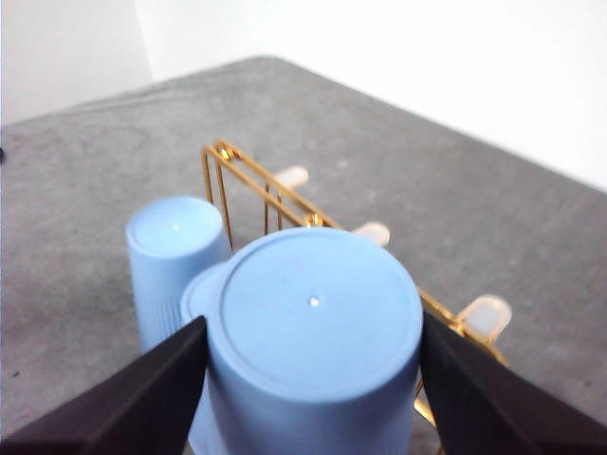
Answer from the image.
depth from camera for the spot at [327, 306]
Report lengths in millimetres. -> The camera is 108 millimetres from the spot at [327, 306].
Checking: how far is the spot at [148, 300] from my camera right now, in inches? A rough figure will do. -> It's about 11 inches away.
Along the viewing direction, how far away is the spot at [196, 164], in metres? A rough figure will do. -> The camera is 0.60 metres from the spot at [196, 164].
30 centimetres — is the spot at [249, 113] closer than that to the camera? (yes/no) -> no
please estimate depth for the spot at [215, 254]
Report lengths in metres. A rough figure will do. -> Roughly 0.26 metres.
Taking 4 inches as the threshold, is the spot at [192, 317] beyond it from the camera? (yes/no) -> yes
